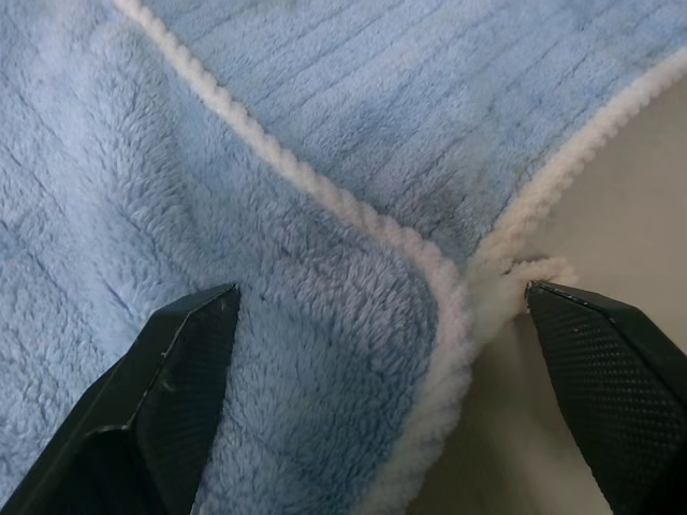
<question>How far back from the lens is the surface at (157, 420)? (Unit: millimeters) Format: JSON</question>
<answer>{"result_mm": 61}</answer>
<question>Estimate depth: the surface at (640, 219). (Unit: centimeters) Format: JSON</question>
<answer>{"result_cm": 12.4}</answer>
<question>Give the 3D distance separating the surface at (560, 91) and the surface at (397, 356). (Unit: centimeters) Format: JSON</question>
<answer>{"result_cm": 10.1}</answer>
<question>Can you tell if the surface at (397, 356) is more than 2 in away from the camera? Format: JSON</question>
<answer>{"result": true}</answer>
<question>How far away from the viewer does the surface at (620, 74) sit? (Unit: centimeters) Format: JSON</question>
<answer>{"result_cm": 13.8}</answer>
